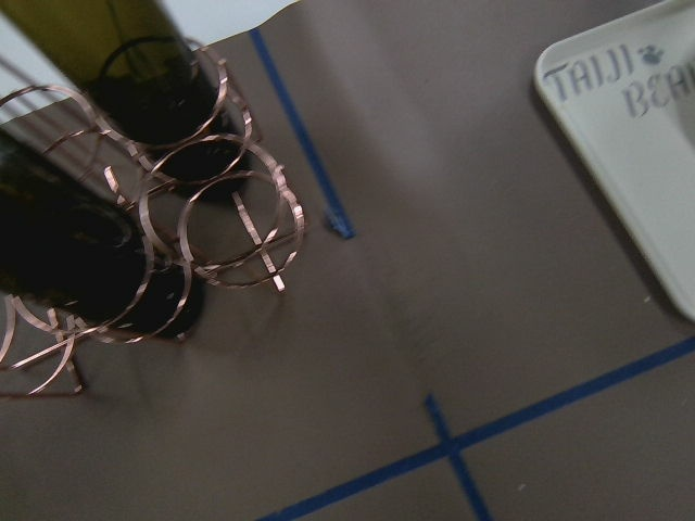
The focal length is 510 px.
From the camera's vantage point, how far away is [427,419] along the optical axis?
1.218 feet

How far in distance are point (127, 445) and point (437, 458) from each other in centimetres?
23.0

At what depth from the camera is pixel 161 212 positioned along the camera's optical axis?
1.380 ft

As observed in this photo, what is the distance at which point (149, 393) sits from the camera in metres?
0.39

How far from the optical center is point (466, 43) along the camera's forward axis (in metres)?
0.44

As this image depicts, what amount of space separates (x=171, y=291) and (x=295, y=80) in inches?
8.32

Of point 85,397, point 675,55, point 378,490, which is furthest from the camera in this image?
point 675,55

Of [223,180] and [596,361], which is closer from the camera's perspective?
[596,361]

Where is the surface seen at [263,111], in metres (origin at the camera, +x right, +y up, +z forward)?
(-0.073, 0.132, 0.436)

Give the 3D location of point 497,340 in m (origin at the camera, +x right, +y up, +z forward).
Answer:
(0.113, -0.058, 0.381)

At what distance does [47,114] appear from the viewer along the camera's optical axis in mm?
446

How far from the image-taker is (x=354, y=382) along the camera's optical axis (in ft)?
1.25

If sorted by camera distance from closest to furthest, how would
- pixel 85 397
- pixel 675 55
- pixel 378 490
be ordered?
pixel 378 490 → pixel 85 397 → pixel 675 55

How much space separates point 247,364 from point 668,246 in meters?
0.34

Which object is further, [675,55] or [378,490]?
[675,55]

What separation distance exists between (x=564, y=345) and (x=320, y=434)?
0.19 metres

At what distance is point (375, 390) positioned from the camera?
378 millimetres

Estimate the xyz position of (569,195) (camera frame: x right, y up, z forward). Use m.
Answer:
(0.177, 0.054, 0.404)

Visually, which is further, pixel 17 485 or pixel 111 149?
pixel 111 149

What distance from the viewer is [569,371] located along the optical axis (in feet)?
1.23

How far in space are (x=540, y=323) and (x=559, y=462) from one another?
0.326 ft

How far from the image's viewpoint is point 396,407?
374 mm

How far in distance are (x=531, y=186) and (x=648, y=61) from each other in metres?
0.15
